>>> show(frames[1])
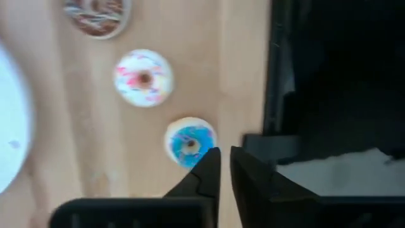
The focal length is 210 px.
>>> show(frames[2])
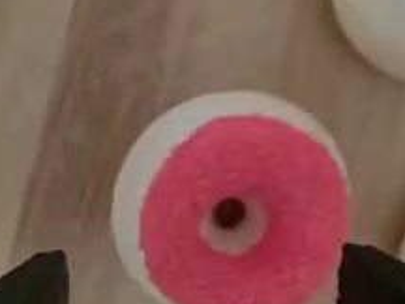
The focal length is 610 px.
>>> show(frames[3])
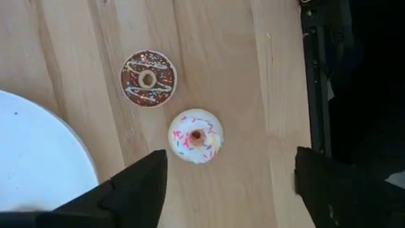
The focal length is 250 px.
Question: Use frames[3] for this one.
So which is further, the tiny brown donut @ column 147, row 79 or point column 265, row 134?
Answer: Point column 265, row 134.

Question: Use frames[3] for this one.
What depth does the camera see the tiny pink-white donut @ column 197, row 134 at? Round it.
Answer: 23cm.

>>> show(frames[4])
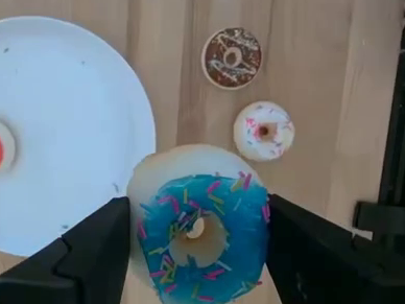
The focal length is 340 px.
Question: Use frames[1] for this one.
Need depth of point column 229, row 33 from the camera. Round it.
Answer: 18cm.

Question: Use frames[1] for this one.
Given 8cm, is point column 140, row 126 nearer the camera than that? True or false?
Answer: False.

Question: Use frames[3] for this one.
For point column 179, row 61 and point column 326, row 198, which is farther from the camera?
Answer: Point column 179, row 61.

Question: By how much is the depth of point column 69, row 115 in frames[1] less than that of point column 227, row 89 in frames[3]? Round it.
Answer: 5cm.

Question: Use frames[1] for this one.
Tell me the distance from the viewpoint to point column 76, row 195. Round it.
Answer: 21cm.

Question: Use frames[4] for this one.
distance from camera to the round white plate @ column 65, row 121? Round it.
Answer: 27cm.

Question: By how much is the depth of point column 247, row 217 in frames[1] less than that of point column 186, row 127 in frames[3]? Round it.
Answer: 14cm.

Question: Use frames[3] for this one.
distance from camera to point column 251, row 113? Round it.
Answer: 24cm.

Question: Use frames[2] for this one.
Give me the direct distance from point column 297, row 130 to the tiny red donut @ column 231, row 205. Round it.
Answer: 2cm.

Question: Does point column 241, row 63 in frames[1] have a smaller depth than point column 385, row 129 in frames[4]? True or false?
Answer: True.

